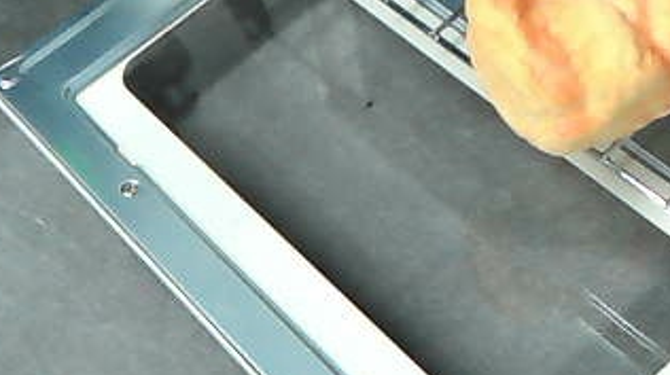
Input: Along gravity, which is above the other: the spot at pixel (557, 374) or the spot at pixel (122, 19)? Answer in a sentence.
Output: The one that's higher is the spot at pixel (122, 19).
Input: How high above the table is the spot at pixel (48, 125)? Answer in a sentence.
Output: Relative to the table, the height of the spot at pixel (48, 125) is 4.2 cm.
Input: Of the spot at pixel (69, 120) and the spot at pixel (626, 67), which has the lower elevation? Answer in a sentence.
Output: Of the spot at pixel (69, 120) and the spot at pixel (626, 67), the spot at pixel (69, 120) is lower.
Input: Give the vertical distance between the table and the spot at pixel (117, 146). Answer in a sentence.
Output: Relative to the table, the height of the spot at pixel (117, 146) is 3.8 cm.
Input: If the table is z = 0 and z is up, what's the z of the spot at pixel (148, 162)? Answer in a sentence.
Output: The spot at pixel (148, 162) is 3.8 cm above the table.
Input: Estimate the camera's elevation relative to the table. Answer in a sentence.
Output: The camera is 32.3 cm above the table.
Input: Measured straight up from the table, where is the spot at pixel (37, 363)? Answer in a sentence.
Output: The spot at pixel (37, 363) is 0.0 cm above the table.
